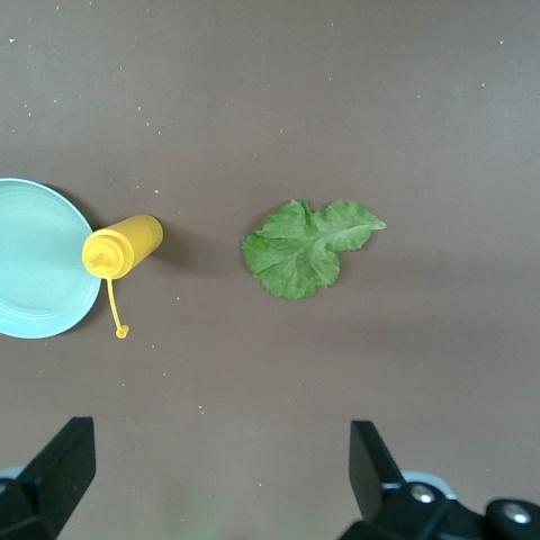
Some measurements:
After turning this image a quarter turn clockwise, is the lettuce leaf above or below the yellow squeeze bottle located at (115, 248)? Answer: Below.
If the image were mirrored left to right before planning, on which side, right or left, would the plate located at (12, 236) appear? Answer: Right.
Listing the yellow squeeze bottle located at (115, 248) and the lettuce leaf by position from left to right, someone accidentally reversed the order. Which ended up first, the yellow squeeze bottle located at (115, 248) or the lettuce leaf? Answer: The lettuce leaf.
